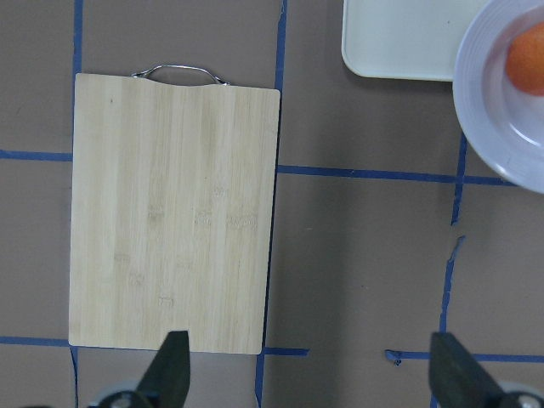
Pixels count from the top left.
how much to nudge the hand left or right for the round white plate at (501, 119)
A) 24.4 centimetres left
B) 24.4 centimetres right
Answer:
B
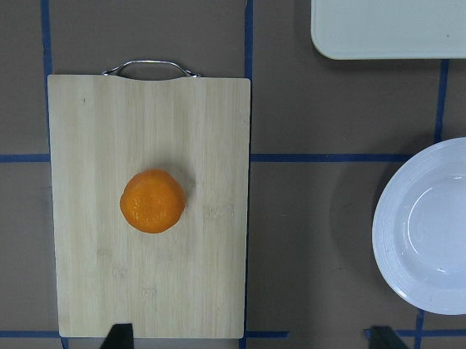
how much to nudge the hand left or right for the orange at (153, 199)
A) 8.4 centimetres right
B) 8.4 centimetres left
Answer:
B
